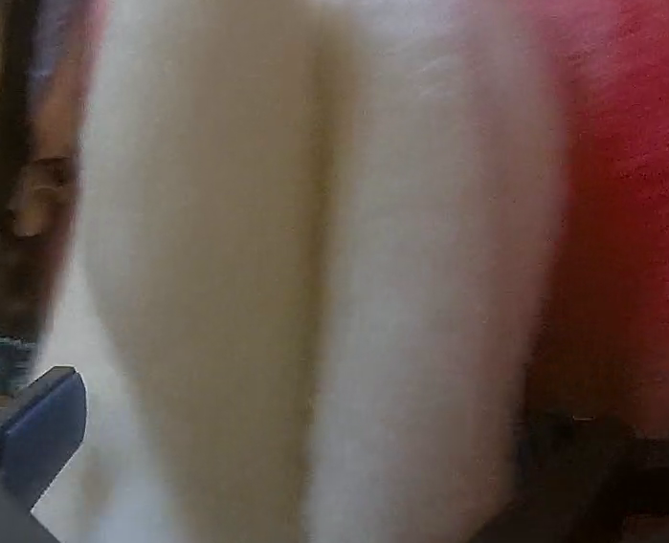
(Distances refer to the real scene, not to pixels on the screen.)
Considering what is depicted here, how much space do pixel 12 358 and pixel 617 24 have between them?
0.665 metres

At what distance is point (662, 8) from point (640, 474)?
82mm

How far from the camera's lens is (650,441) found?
0.281 feet

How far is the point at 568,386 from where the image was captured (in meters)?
0.131

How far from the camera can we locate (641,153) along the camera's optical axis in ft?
0.391

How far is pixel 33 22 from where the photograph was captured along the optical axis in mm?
551

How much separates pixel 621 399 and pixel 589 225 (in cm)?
3.3

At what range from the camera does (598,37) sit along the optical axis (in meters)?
0.128

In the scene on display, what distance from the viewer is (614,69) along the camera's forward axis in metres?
0.125

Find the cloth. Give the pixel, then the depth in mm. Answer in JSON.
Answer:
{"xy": [39, 32], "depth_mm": 552}

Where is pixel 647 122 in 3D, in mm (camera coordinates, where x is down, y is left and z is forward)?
(-26, -57, 118)

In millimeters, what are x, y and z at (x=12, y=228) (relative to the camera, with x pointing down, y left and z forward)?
(-39, 319, 660)

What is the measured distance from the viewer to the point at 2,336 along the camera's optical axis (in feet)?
2.166

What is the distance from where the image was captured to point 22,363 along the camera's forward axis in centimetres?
66.1
